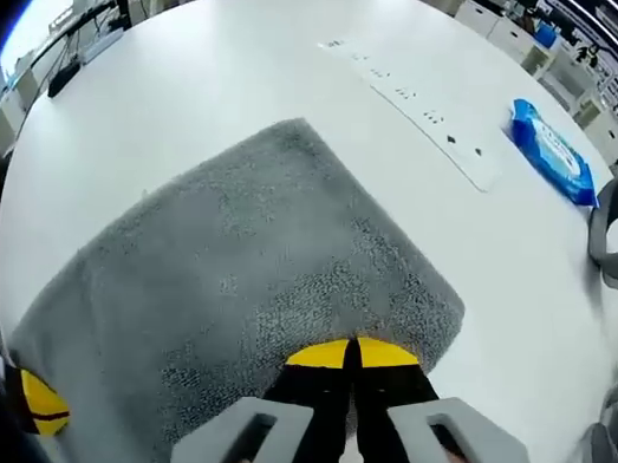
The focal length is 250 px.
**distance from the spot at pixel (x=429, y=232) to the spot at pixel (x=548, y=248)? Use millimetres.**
About 150 millimetres.

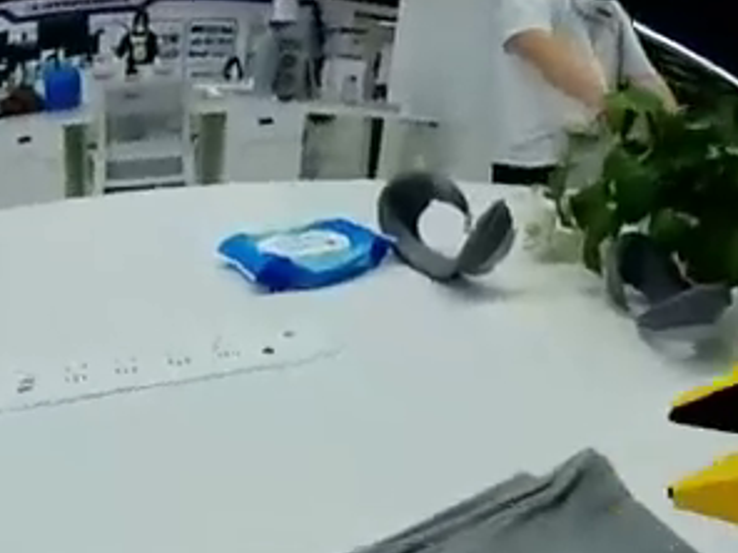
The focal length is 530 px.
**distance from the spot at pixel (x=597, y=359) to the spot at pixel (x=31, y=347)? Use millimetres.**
About 515 millimetres.

